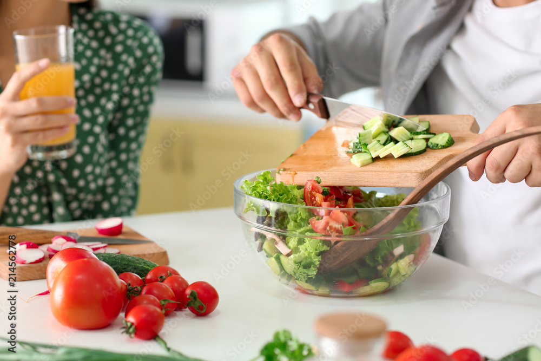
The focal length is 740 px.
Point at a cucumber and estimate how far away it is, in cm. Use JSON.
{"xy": [127, 263], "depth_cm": 86.5}
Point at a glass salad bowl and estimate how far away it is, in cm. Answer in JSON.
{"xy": [332, 224], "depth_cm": 81.9}
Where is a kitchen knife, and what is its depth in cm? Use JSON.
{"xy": [353, 113], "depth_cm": 98.1}
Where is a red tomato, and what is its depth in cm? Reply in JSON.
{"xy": [86, 295], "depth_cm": 75.1}
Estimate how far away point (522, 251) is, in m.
1.105
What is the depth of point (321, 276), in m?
0.843
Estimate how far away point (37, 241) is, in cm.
95.2
